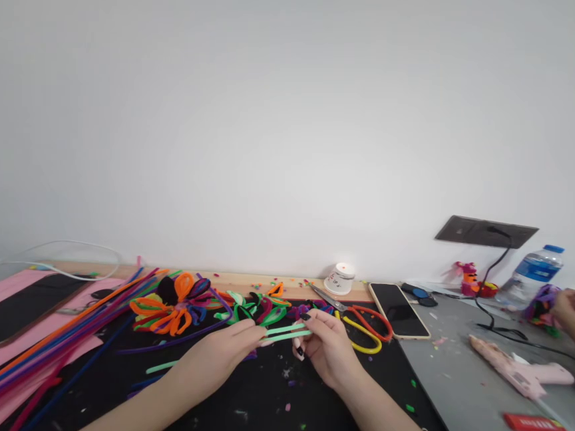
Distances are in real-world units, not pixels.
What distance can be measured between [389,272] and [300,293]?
0.289 m

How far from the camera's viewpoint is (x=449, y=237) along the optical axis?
45.8 centimetres

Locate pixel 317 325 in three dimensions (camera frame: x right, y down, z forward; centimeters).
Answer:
(4.2, 20.2, 28.0)

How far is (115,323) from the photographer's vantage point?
0.357 m

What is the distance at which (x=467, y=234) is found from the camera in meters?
0.459

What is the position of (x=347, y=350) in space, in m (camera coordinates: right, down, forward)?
(0.079, 0.234, 0.259)

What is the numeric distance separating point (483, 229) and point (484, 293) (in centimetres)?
24.8

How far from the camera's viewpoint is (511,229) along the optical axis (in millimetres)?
439

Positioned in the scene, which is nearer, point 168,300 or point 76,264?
point 168,300

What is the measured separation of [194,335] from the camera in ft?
1.114

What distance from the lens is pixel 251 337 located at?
26.1 cm

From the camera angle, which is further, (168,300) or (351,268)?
(351,268)

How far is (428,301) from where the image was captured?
46.2 cm

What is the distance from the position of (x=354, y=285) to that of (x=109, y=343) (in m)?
0.472

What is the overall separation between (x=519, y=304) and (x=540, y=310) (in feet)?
0.128

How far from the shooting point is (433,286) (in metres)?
0.525

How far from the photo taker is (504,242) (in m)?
0.478

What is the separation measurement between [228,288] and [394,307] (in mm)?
543

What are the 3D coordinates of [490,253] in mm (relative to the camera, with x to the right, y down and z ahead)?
(603, 153, 551)

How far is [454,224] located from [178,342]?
601 mm

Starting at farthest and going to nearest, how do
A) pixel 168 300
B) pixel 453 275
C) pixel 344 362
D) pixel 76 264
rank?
pixel 453 275, pixel 76 264, pixel 168 300, pixel 344 362

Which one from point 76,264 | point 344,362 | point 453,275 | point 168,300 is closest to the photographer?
point 344,362

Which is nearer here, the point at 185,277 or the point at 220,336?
the point at 220,336
